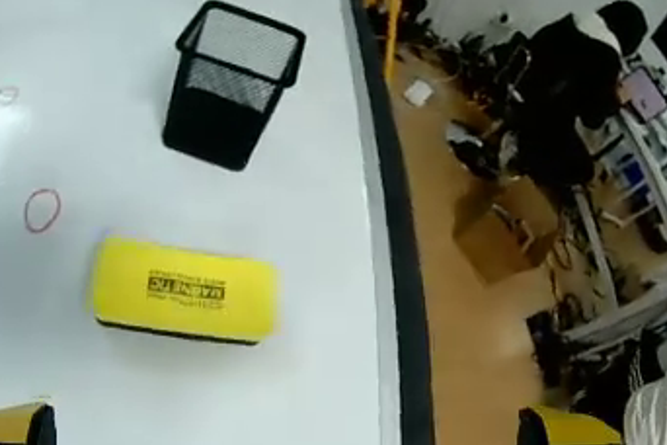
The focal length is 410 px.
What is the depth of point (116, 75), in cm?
32.4
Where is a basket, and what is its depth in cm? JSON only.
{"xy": [240, 69], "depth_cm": 23.5}
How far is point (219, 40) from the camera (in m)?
0.280
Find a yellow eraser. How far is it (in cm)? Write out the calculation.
Pixel: (162, 289)
Endpoints: (94, 279), (276, 305)
Size in pixels = √((276 − 94)² + (305 − 279)²) = 184 px
Physical size ≈ 11.0 cm
Depth = focal length × physical size ÷ size in pixels = 410 × 11.0 ÷ 184 = 24.5 cm
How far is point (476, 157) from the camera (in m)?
1.832
